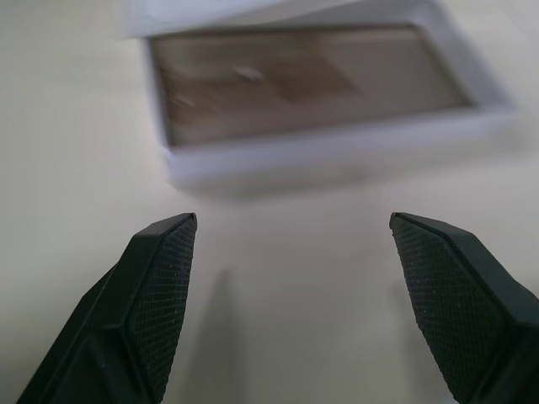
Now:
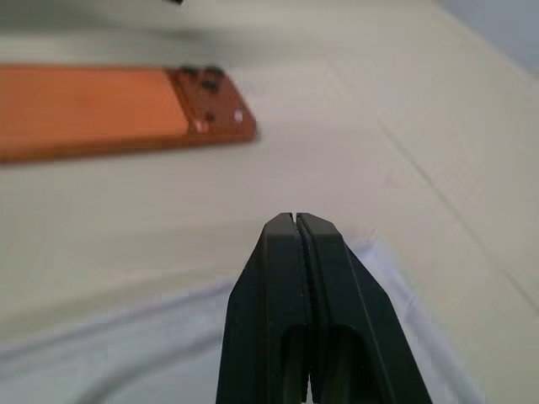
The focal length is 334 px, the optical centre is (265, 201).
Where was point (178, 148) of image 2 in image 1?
out of view
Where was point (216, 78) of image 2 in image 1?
out of view
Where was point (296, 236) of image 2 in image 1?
on the gripper
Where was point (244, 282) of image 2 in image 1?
on the gripper
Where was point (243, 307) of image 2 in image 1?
on the gripper
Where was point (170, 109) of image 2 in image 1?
out of view
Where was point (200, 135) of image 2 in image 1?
out of view
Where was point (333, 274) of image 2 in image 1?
on the gripper
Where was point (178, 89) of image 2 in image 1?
out of view
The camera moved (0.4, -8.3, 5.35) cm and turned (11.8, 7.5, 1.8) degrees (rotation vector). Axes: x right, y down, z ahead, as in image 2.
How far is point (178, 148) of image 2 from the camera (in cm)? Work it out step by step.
Match in image 1: out of view, so can't triangulate
Depth by eye ≈ 20.3 cm
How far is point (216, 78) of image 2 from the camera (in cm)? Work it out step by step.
Match in image 1: out of view, so can't triangulate
Depth by eye ≈ 24.4 cm
